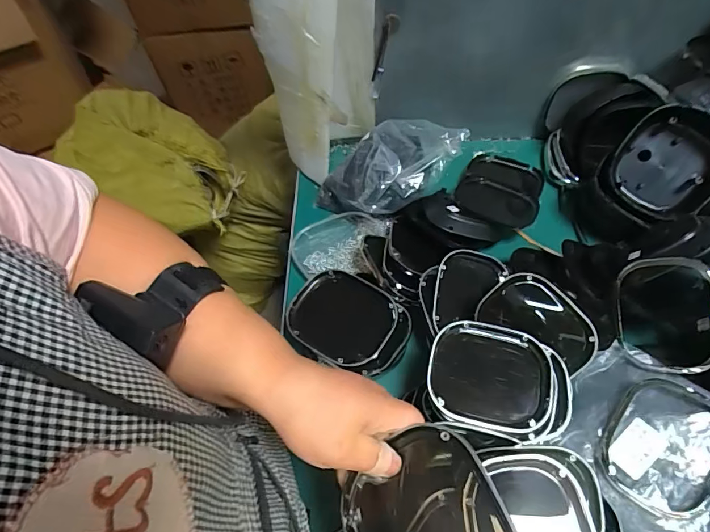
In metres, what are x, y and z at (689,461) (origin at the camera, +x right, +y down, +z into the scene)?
(0.374, 0.219, 0.432)

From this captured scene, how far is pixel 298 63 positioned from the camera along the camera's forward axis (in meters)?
0.66

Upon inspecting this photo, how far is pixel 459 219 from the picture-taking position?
64.3 centimetres

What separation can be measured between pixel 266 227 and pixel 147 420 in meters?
1.04

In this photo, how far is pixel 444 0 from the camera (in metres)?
0.58

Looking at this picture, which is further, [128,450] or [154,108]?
[154,108]

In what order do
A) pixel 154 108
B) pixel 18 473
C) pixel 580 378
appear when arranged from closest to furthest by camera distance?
1. pixel 18 473
2. pixel 580 378
3. pixel 154 108

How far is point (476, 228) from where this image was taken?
0.64m

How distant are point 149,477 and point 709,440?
0.55m

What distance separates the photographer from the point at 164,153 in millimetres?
1124

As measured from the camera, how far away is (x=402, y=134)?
2.276ft

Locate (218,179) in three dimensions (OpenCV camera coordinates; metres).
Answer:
(-0.344, -0.221, 1.097)

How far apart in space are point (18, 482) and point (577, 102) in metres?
0.82

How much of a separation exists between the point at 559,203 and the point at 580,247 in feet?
0.52

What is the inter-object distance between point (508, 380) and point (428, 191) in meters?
0.34

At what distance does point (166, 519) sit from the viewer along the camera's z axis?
0.20 metres

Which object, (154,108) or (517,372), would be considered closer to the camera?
(517,372)

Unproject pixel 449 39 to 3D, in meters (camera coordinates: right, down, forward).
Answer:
(0.154, -0.364, 0.658)

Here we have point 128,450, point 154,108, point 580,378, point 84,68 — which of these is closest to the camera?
point 128,450

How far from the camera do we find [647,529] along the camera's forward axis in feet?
1.39

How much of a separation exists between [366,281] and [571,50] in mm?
530

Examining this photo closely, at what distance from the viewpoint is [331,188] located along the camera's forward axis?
735 millimetres

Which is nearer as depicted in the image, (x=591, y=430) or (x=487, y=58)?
(x=591, y=430)
